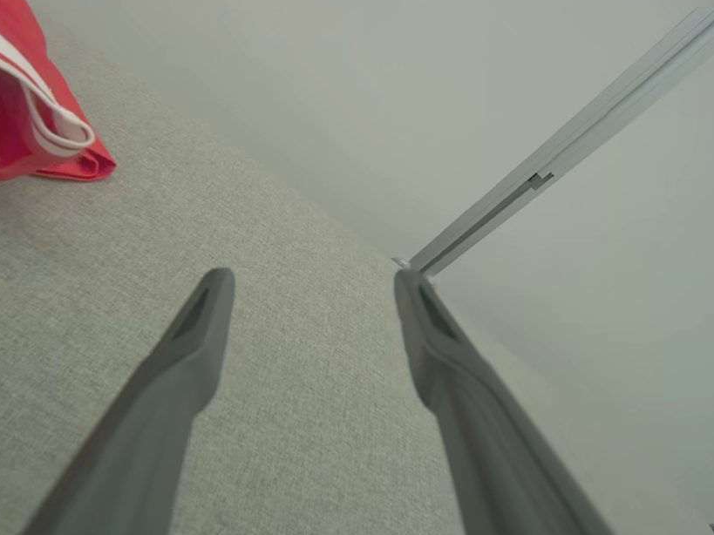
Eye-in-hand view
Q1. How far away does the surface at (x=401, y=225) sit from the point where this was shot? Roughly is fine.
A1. The camera is separated from the surface at (x=401, y=225) by 739 millimetres.

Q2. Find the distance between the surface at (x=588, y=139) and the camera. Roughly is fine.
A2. The distance from the camera to the surface at (x=588, y=139) is 648 millimetres.

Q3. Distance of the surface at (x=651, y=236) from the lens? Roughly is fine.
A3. The range from the camera to the surface at (x=651, y=236) is 713 millimetres.

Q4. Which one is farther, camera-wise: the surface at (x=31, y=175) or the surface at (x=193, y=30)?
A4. Of the surface at (x=31, y=175) and the surface at (x=193, y=30), the more distant from the viewpoint is the surface at (x=193, y=30).

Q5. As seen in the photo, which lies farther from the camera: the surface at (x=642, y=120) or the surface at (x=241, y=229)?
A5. Comparing the surface at (x=241, y=229) and the surface at (x=642, y=120), the more distant object is the surface at (x=642, y=120).

